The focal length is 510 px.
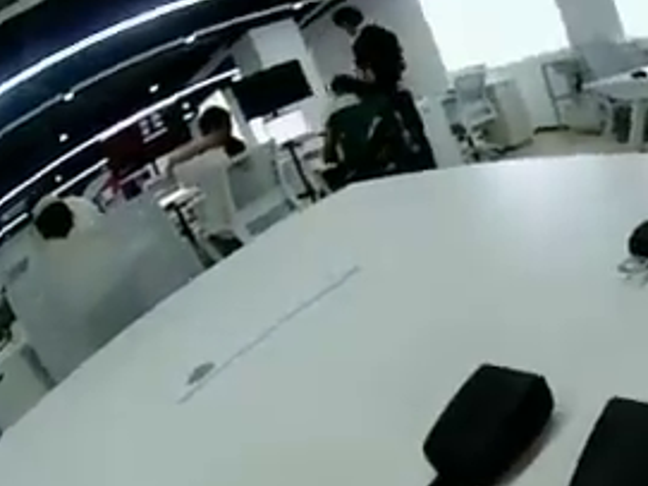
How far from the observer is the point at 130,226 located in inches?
49.64

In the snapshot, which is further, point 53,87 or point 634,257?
point 53,87

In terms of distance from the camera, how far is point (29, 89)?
4.731 m

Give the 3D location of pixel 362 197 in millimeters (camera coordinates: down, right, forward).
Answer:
(-112, 90, 1234)

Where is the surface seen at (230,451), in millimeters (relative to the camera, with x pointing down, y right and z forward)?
(174, -85, 406)

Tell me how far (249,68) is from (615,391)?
648.2cm

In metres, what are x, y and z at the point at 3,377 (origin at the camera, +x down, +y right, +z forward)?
(0.580, -1.842, 2.397)

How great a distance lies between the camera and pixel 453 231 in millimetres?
701

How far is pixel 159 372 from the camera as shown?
69.3cm

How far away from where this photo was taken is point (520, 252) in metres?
0.538

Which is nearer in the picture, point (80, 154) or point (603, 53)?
point (603, 53)

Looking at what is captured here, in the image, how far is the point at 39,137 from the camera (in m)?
5.839

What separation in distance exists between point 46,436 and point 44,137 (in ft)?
20.980

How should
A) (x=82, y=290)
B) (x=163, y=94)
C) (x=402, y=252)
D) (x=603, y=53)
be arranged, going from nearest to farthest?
1. (x=402, y=252)
2. (x=82, y=290)
3. (x=603, y=53)
4. (x=163, y=94)

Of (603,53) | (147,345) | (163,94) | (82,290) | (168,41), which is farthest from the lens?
(163,94)

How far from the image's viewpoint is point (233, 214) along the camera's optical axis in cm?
323.5

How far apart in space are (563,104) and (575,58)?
49.8 cm

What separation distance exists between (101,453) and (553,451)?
1.668 ft

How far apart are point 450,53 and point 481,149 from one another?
56.75 inches

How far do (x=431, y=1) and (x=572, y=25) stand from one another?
5.481ft

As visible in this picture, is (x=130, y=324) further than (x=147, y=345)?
Yes

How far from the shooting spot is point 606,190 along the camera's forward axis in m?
0.641

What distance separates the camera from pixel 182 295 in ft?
3.617
